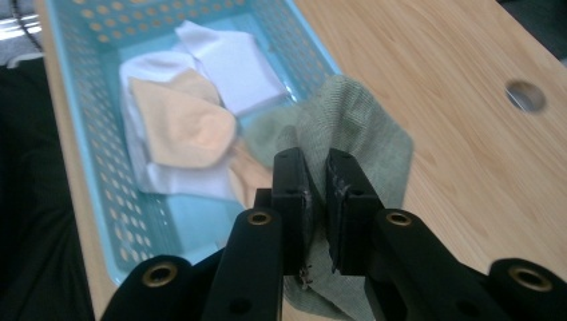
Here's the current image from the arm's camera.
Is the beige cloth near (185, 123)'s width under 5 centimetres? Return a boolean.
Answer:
false
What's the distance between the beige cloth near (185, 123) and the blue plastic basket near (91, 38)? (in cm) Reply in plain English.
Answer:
It's about 15.1 centimetres.
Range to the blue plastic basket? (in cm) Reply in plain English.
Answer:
About 31.5 centimetres from the camera.
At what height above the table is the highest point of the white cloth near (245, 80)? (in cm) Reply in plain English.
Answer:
Its top is 2.2 centimetres up.
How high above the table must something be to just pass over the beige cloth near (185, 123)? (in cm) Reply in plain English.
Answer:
It reaches 3.2 centimetres.
